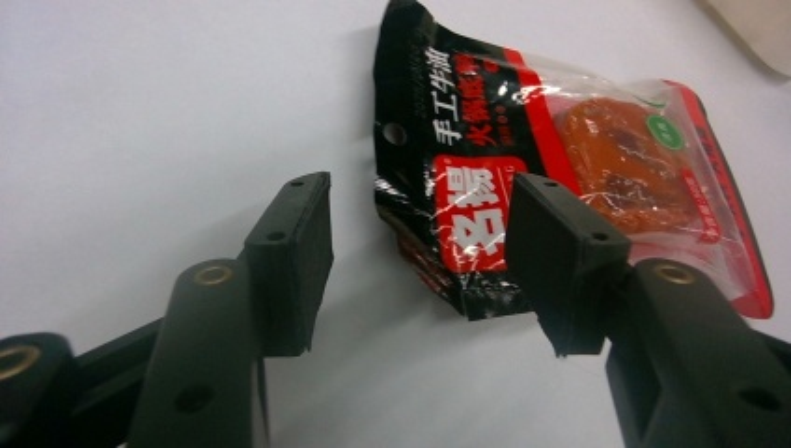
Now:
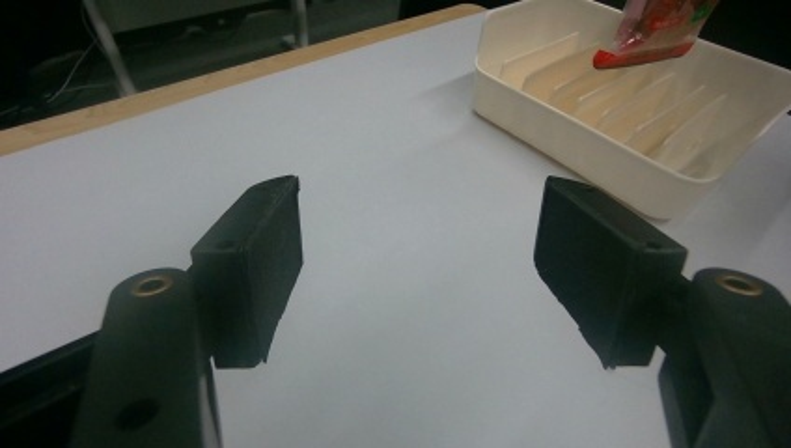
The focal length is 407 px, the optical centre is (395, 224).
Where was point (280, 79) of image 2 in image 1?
out of view
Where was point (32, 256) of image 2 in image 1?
out of view
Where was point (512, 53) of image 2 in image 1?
out of view
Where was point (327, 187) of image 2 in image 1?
out of view
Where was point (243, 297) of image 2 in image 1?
on the gripper
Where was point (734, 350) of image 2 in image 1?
on the gripper
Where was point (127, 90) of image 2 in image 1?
out of view
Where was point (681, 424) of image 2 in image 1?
on the gripper
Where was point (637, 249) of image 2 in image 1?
on the gripper
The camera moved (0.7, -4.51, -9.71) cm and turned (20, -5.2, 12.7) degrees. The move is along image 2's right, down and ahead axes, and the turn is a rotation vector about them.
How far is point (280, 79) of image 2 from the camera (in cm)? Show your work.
Same point in image 1: out of view, so can't triangulate
Depth ≈ 44.1 cm
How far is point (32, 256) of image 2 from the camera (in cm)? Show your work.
Same point in image 1: out of view, so can't triangulate
Depth ≈ 26.3 cm
